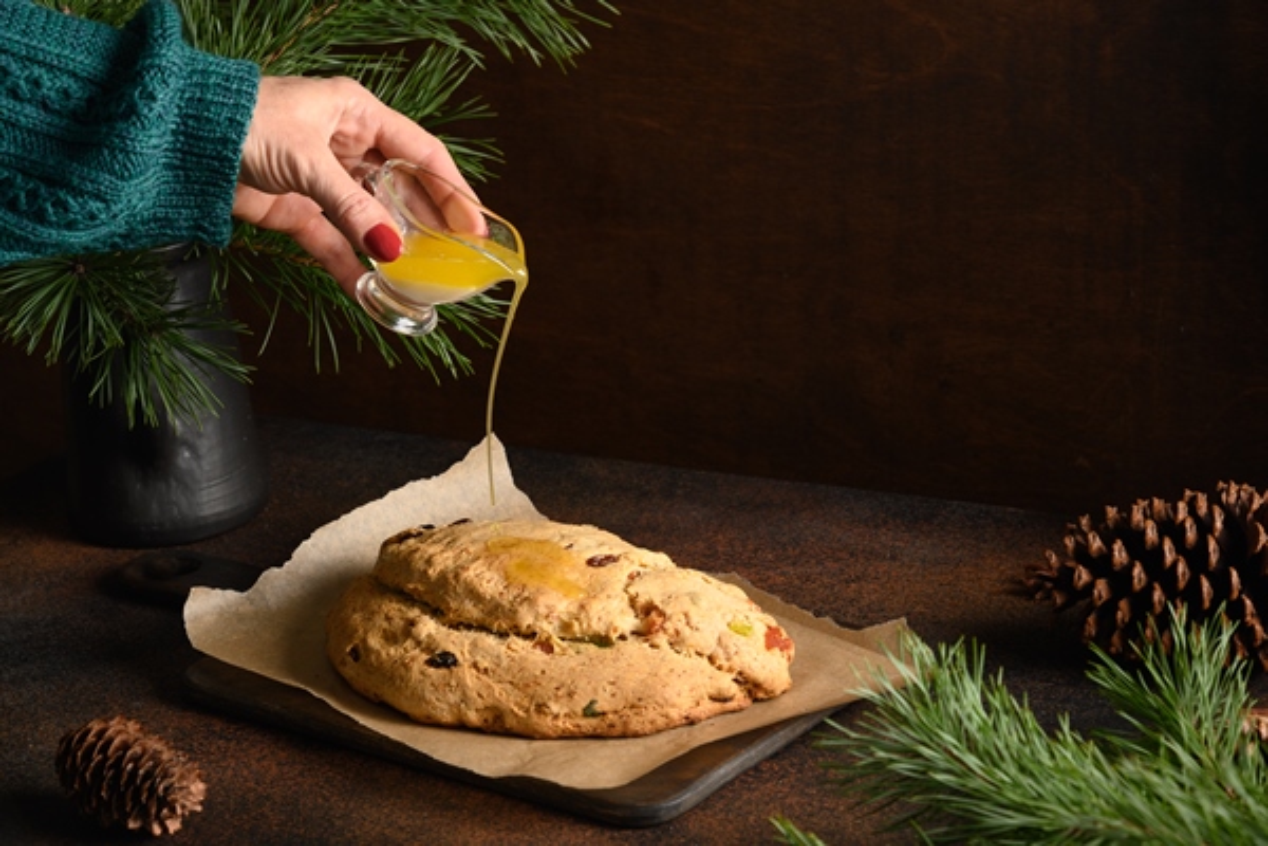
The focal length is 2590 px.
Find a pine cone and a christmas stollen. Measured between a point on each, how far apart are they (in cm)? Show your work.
Pine cone: pixel (127, 777), depth: about 119.5 cm
Christmas stollen: pixel (550, 635), depth: about 127.2 cm
Gap in the image plane: about 20.1 cm
Depth gap = 127.2 - 119.5 = 7.7 cm
Distance = sqrt(gap in the image plane^2 + depth gap^2) = sqrt(20.1^2 + 7.7^2) = 21.5 cm
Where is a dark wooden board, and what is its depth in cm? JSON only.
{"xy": [592, 804], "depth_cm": 118.8}
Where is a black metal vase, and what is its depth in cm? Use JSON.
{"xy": [165, 453], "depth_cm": 150.6}
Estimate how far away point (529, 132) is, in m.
1.802
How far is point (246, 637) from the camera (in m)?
1.346
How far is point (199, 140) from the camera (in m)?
1.262
